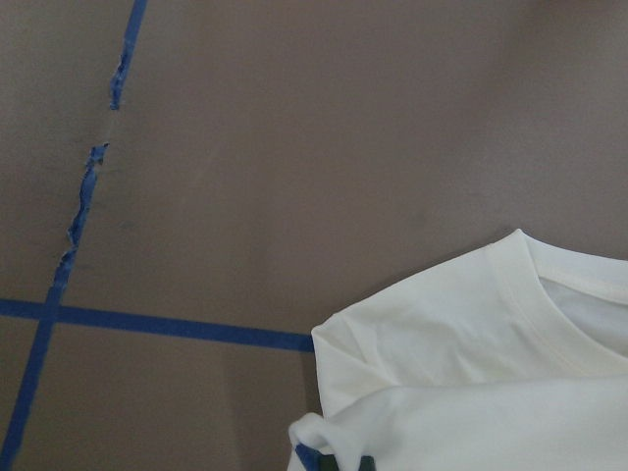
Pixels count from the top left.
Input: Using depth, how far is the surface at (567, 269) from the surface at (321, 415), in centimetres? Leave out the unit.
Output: 18.2
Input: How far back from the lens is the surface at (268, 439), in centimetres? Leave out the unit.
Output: 25.9
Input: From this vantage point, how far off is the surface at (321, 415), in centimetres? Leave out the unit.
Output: 26.5
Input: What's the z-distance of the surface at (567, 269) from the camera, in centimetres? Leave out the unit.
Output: 29.5
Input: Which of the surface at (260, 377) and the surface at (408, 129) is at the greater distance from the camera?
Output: surface at (408, 129)
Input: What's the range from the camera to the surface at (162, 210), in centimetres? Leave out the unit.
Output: 30.0
